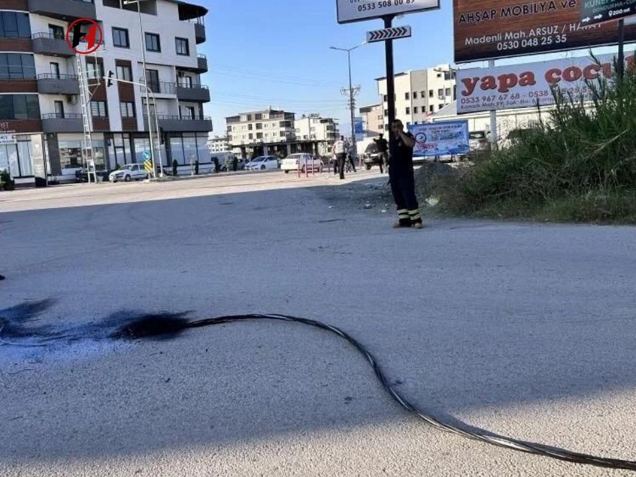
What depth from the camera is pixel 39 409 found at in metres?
3.70

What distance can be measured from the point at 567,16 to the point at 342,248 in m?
14.6

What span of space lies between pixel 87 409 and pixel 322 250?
18.1ft

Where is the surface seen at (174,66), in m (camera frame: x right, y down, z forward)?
(-15.57, -18.67, 65.89)

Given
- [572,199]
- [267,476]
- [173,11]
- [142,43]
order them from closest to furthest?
[267,476], [572,199], [142,43], [173,11]

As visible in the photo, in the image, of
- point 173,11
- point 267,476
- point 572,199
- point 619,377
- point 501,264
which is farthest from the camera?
point 173,11

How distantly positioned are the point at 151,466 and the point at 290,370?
4.48ft

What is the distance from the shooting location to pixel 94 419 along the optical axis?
3.54 m

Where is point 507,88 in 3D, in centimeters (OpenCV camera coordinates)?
(632, -503, 2113)

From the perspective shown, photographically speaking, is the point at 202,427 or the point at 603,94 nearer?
the point at 202,427

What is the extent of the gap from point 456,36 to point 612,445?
62.9ft

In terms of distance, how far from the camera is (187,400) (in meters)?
3.78

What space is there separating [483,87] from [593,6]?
28.4 feet

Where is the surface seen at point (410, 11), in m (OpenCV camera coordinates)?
(2.19, -5.42, 14.88)

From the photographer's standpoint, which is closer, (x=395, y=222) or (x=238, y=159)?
(x=395, y=222)

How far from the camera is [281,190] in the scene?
77.8 feet

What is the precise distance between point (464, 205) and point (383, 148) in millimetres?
1886

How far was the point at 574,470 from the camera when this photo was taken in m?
2.96

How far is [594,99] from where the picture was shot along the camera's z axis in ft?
38.6

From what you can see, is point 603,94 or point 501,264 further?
point 603,94

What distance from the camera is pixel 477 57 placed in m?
20.4

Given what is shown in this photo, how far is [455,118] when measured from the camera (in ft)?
131

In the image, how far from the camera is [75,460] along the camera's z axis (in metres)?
3.10
